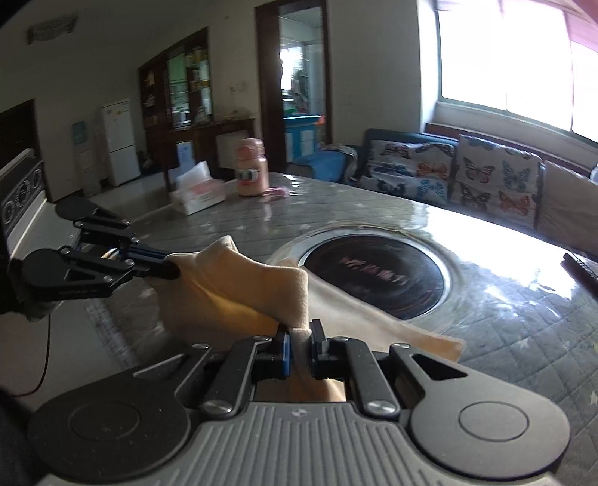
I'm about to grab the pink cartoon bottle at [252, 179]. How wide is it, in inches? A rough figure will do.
3 inches
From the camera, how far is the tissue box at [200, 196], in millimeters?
659 millimeters
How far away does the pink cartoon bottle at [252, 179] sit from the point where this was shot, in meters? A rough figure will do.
0.71 meters
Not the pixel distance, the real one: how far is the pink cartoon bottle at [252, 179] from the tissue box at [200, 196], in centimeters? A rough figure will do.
15 centimeters
